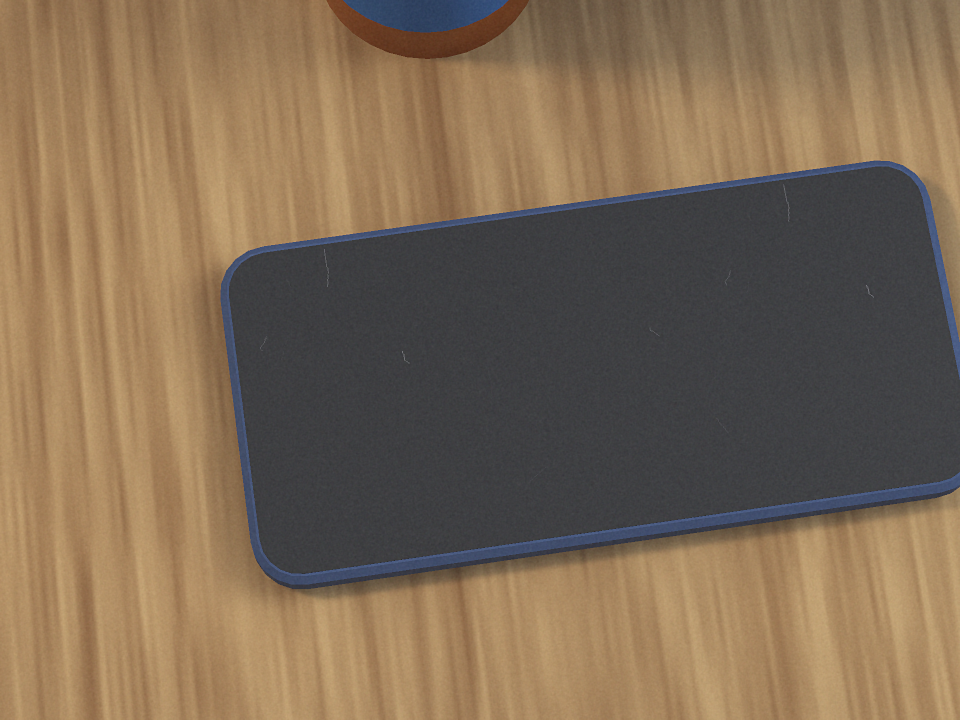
### Check: the phone located at (592, 374) nearer than 1000mm to camera? Answer yes or no.
yes

### Please tell me the depth of point (909, 300) as seen from the camera. Measure in millimeters.
approx. 549mm

### Quick one: depth of point (666, 454) (millimeters)?
approx. 540mm

### Distance, point (749, 195) to the phone located at (592, 374) (millimeters)?
approx. 53mm

### Say the depth of point (396, 163). Measure in millimeters.
approx. 567mm

